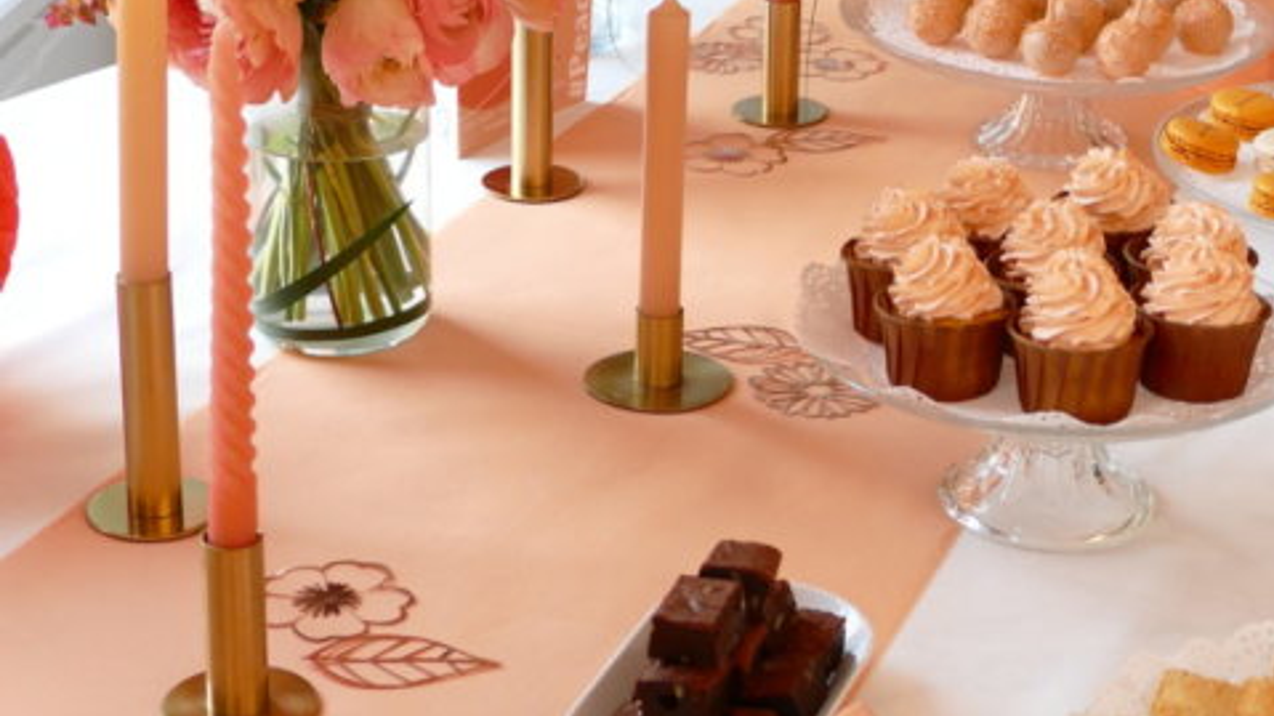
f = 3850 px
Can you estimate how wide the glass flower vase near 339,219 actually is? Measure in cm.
Approx. 8.6 cm.

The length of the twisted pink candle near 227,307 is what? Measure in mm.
Approx. 201 mm.

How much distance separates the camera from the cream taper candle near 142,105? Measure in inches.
Approx. 63.5 in.

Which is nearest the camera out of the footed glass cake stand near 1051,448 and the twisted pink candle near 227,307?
The twisted pink candle.

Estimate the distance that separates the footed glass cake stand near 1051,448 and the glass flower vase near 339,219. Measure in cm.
Approx. 39.1 cm.

